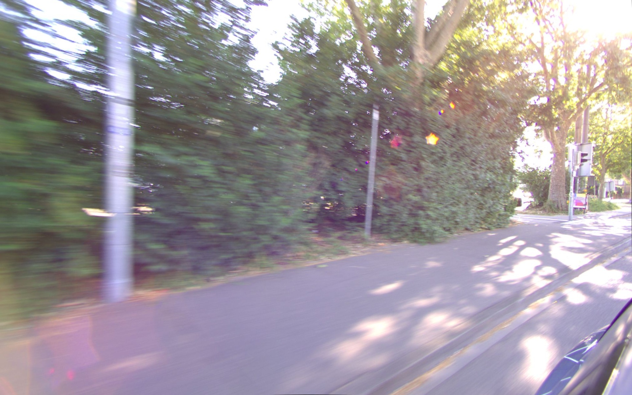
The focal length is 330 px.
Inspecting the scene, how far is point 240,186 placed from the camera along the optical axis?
474cm

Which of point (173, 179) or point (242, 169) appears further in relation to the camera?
point (242, 169)

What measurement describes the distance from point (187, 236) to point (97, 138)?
6.94 feet

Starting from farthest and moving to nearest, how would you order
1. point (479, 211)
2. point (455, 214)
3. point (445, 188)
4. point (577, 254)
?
point (479, 211), point (455, 214), point (445, 188), point (577, 254)

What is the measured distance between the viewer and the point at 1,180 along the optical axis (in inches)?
127

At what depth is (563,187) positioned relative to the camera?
19580 mm

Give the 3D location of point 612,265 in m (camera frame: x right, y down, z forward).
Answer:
(5.93, 1.37, 6.45)

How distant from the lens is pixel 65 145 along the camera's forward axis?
3.99 m

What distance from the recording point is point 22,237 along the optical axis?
11.3ft

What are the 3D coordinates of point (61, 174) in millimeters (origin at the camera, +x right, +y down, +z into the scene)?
(-2746, -207, 3590)

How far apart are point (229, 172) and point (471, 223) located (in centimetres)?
789

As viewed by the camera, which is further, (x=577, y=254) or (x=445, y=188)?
(x=445, y=188)

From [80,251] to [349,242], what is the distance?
4734 mm

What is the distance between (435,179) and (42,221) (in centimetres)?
818

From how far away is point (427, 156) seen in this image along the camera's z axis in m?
7.95

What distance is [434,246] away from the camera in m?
7.07

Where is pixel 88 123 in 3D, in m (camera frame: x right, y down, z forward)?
(-2.87, -0.87, 4.21)

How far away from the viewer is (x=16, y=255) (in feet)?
12.0

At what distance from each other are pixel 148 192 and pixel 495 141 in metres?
9.78

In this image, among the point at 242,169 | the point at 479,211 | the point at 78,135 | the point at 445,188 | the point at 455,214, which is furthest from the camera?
the point at 479,211

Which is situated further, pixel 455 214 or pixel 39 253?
pixel 455 214

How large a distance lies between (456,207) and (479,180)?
5.23ft

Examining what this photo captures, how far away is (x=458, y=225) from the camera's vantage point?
370 inches
